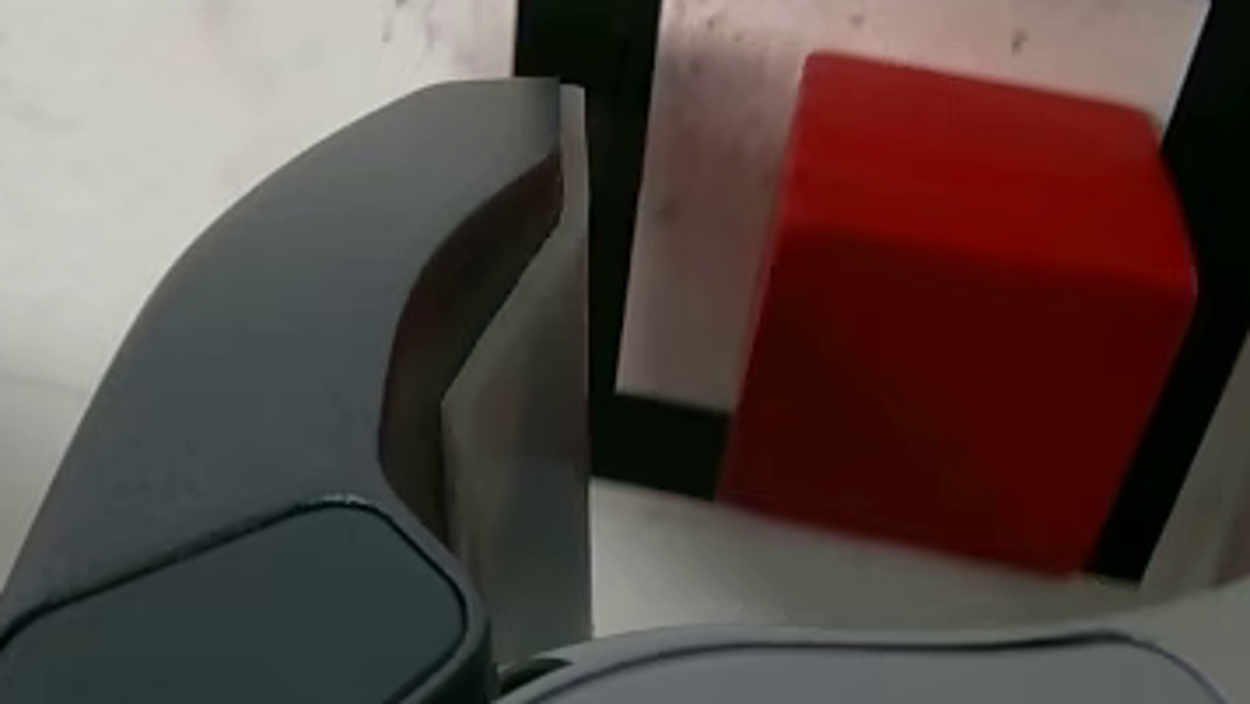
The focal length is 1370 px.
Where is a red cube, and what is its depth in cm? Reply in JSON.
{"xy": [978, 257], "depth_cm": 13.1}
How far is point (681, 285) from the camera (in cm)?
18.5
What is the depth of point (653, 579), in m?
0.215
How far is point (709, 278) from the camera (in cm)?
18.3
